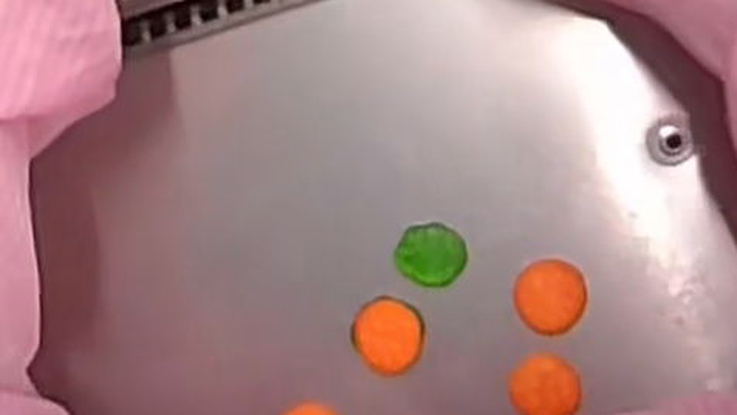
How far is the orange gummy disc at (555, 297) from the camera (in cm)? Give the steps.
Edge pixels: (550, 259), (550, 336)
Actual span ≈ 3.1 cm
Apparent span = 336 − 259 = 77 px
Focal length ≈ 1210 px
Depth = focal length × actual span ÷ apparent span = 1210 × 3.1 ÷ 77 = 48.7 cm
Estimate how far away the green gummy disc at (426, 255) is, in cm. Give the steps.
Edge pixels: (393, 256), (468, 256)
Actual span ≈ 3.1 cm
Apparent span = 468 − 393 = 75 px
Depth = focal length × actual span ÷ apparent span = 1210 × 3.1 ÷ 75 = 50.0 cm
